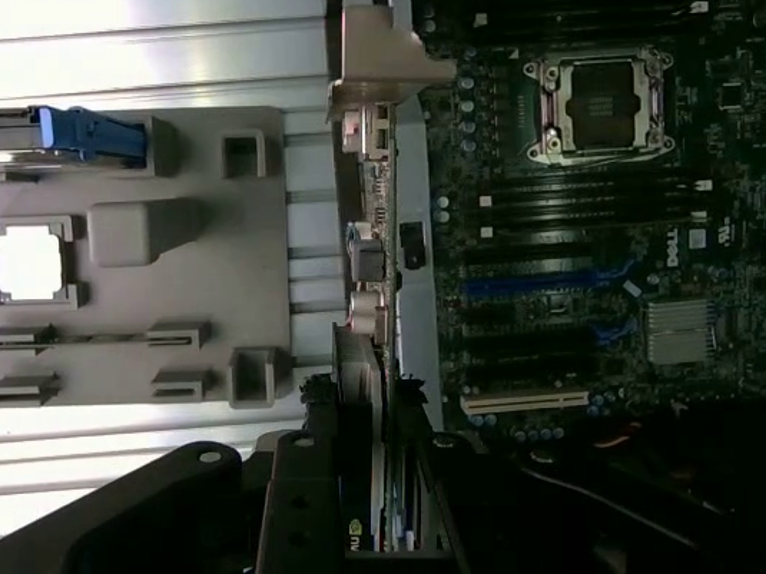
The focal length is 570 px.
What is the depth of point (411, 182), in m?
0.23
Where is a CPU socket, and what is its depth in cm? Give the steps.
Pixel: (602, 95)
Opposite edges: (541, 110), (663, 103)
Span in pixels = √((663 - 541)² + (110 - 103)²) = 122 px
Real span ≈ 8.4 cm
Distance from the camera = focal length · real span / span in pixels = 570 · 8.4 / 122 = 39.2 cm
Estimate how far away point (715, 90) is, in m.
0.38
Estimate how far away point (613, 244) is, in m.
0.39
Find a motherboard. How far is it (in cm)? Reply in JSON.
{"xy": [612, 123], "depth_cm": 37.6}
